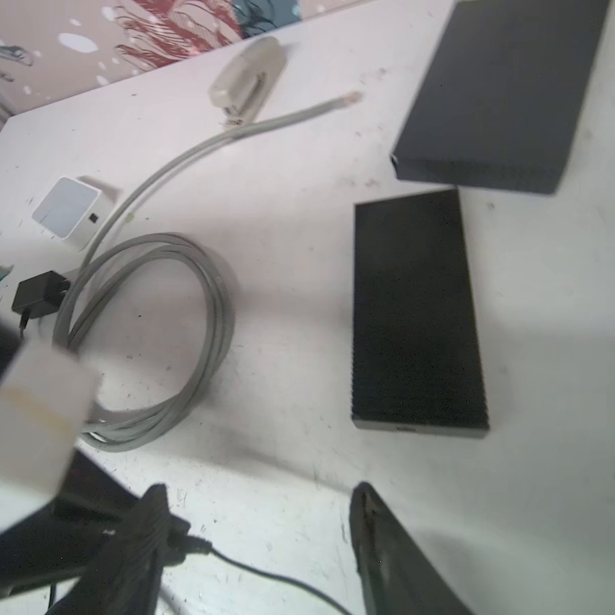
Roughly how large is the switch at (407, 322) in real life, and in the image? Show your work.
Real span: about 14.0 cm
Endpoints: (391, 198), (422, 432)
Span in pixels = sqrt((422 - 391)^2 + (432 - 198)^2) = 236 px
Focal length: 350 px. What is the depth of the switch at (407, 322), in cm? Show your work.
Distance from the camera = focal length * real span / span in pixels = 350 * 14.0 / 236 = 20.8 cm
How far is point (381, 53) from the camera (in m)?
0.34
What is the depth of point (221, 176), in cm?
35.6
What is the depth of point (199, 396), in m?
0.26
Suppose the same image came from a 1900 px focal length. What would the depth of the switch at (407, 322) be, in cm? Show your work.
Distance from the camera = focal length * real span / span in pixels = 1900 * 14.0 / 236 = 112.7 cm
